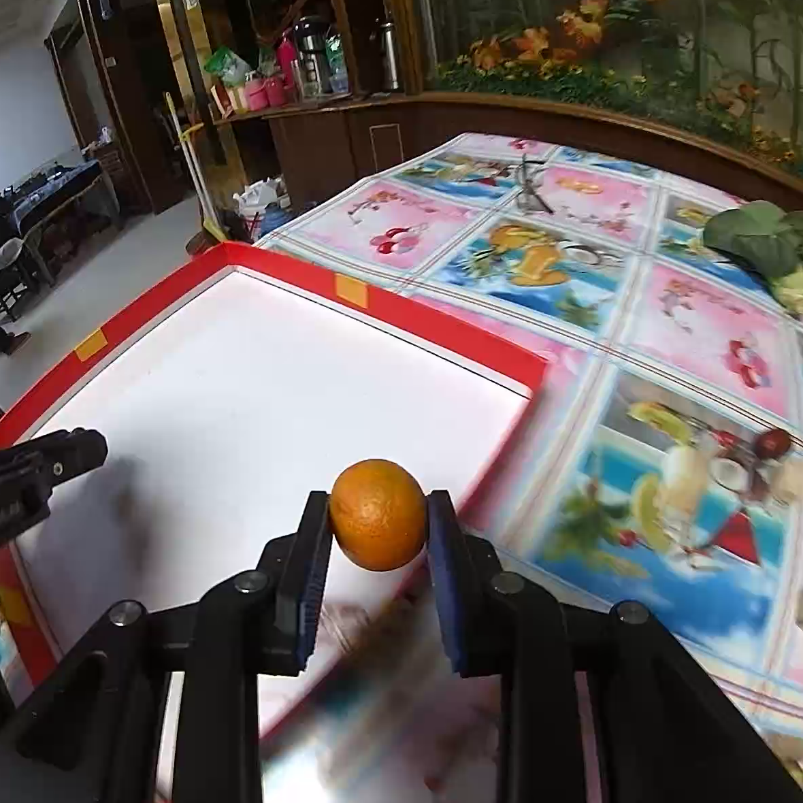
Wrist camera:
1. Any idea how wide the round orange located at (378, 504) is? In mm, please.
25 mm.
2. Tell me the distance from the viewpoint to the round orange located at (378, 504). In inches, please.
4.0 in.
